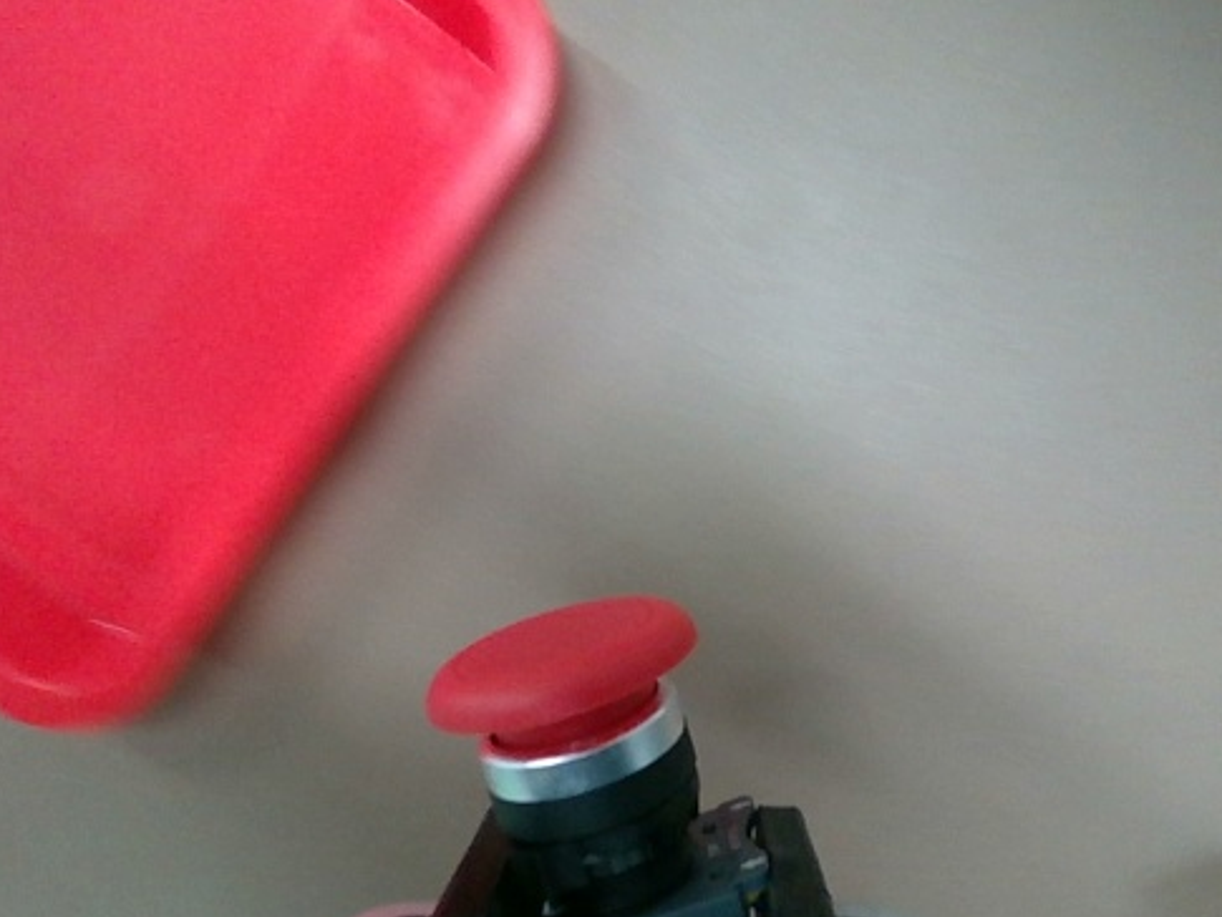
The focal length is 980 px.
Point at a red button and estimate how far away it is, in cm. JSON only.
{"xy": [560, 681], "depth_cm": 13.2}
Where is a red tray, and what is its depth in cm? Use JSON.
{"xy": [212, 117], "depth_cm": 29.2}
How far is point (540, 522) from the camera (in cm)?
29.9
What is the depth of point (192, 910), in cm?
32.1
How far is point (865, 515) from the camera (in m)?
0.292
